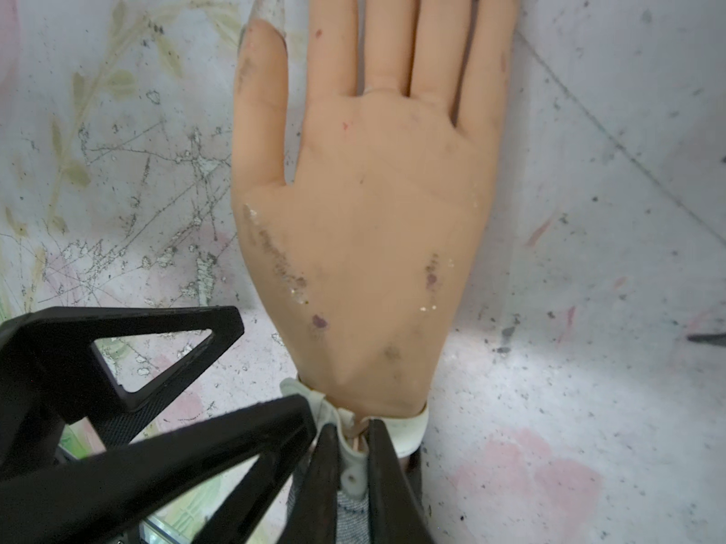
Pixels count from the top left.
Range to the spot at pixel [626, 142] in inches? Just the number. Answer: 3.9
Estimate how far from the lens the spot at pixel [54, 304] is. Use inches. Just the number. Answer: 10.1
Measure the straight-line distance from the spot at pixel [72, 129] to the spot at pixel [494, 459]. Use inches. Just the number. Answer: 12.3
